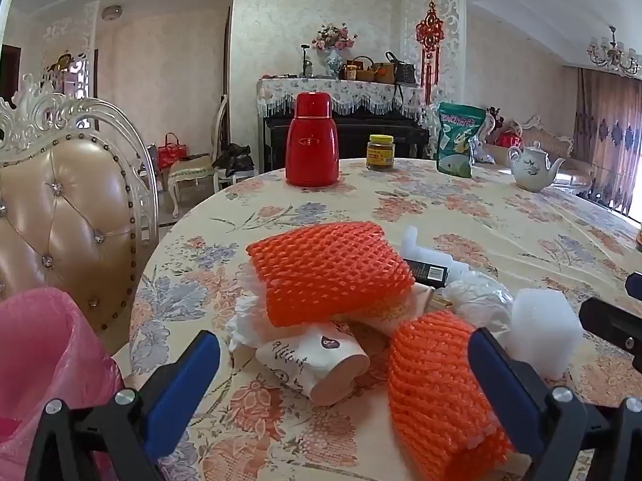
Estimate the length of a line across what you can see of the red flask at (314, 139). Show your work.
Actual size ≈ 12.3 cm
Endpoints: (287, 139), (337, 139)
Size in the image = 337 - 287 = 50 px
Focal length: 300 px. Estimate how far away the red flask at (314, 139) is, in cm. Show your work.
Distance from the camera = focal length * actual size / size in the image = 300 * 12.3 / 50 = 73.8 cm
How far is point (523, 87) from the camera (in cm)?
360.5
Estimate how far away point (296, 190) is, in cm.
69.3
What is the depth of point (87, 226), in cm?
39.2
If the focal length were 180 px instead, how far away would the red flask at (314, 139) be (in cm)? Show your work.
Distance from the camera = focal length * actual size / size in the image = 180 * 12.3 / 50 = 44.3 cm
